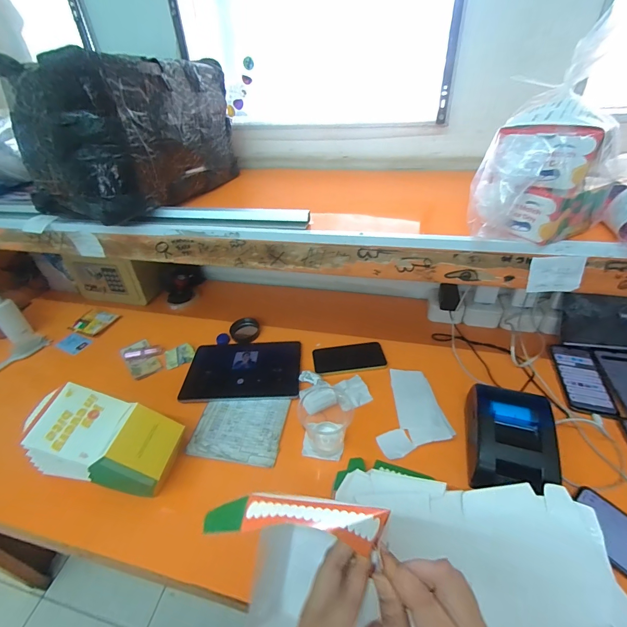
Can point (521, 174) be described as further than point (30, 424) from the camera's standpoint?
No

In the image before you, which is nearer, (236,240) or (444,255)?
(444,255)

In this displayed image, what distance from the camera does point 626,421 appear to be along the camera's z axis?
24.71 inches

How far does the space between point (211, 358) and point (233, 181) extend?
15.81 inches

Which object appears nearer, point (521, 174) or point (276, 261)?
point (521, 174)

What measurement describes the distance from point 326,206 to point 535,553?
66.6 cm

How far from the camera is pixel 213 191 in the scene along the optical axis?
0.68 meters

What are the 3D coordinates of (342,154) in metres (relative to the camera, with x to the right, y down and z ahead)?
(0.063, -0.369, 0.754)

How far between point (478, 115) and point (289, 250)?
19.02 inches

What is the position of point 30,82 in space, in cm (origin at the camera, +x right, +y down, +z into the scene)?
(-39.4, -32.3, 42.8)

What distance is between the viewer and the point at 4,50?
0.74m

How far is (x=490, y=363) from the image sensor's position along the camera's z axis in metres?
0.74

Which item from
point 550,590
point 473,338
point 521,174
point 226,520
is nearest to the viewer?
point 226,520

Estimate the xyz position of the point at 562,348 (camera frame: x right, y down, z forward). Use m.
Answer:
(0.531, 0.069, 0.753)

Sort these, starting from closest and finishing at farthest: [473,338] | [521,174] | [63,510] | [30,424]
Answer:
[521,174]
[30,424]
[473,338]
[63,510]

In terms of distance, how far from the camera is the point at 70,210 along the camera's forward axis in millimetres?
539

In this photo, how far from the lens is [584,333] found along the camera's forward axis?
2215mm

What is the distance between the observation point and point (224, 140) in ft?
2.19

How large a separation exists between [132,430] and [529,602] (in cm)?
56.7

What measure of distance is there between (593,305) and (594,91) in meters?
1.68

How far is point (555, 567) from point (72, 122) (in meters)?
0.85

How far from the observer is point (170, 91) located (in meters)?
0.52

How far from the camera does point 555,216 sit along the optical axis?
0.40m
